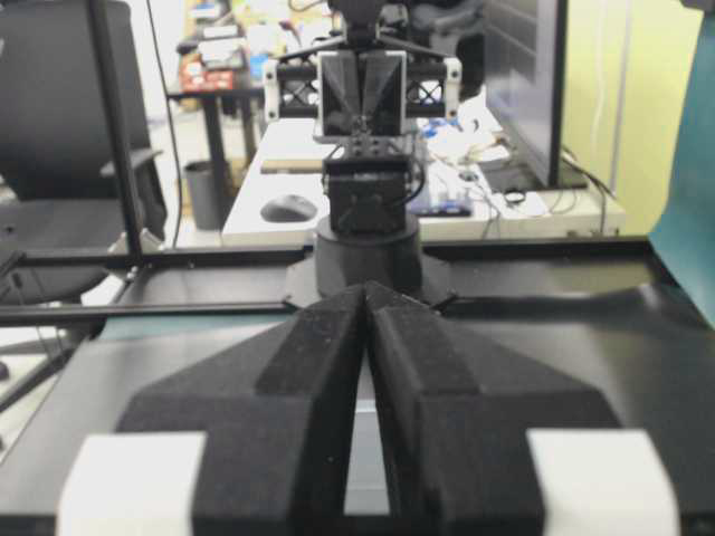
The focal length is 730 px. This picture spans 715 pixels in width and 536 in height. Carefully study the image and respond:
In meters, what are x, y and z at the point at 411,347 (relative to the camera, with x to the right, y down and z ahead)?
(0.008, 0.010, 0.106)

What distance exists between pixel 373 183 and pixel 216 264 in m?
0.286

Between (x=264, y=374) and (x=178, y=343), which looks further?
(x=178, y=343)

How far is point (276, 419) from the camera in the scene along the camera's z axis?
0.266 ft

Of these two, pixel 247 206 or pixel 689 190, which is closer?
pixel 689 190

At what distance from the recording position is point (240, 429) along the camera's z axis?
8.0 cm

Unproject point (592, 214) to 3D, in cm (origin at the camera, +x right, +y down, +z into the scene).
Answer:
(37.7, -10.0, 114.3)

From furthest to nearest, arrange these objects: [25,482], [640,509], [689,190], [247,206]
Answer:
[247,206], [689,190], [25,482], [640,509]

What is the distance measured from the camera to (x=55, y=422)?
0.643 meters

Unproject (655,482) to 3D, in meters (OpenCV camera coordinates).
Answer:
(0.030, 0.020, 0.072)

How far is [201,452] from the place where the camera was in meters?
0.079

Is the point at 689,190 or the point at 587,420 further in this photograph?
the point at 689,190

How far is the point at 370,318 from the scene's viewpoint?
5.42 inches

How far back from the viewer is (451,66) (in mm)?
605

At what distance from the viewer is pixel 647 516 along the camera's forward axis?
0.070 metres

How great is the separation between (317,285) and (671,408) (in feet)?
1.247

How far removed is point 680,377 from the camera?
67.6 centimetres

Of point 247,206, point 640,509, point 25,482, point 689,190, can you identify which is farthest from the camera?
point 247,206

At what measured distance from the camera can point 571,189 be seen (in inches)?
48.51

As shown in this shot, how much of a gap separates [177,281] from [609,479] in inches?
33.49

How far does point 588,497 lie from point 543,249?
2.885ft

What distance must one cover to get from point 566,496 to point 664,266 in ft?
2.902

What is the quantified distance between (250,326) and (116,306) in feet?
0.529
